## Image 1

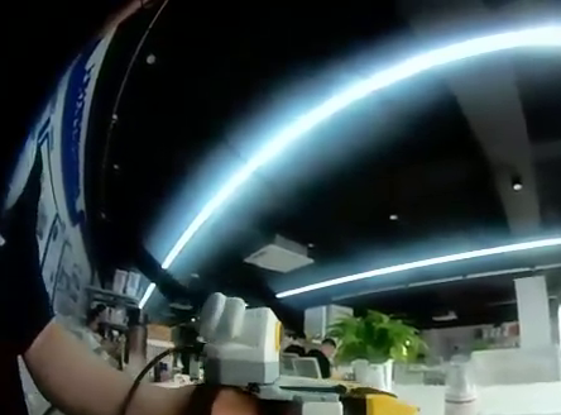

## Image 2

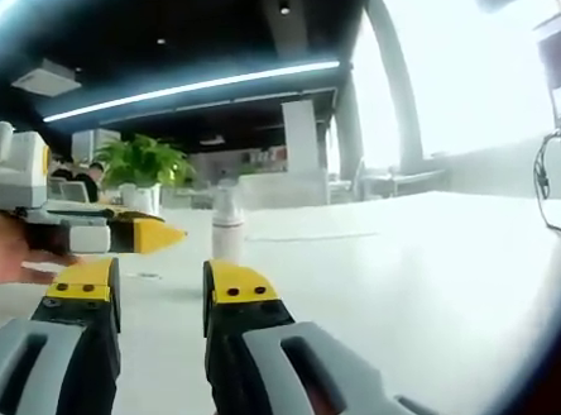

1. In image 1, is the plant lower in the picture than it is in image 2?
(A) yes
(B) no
A
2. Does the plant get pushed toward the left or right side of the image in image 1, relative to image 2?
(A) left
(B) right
B
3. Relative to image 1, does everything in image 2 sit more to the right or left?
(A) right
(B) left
B
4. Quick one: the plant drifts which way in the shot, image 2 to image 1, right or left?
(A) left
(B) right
B
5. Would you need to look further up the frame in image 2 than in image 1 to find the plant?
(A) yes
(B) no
A
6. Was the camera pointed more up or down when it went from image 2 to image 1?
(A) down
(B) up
B
